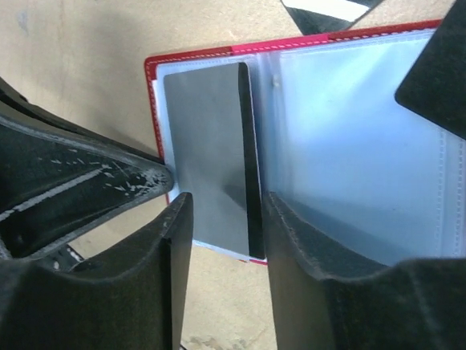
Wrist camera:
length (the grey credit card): 9 centimeters.
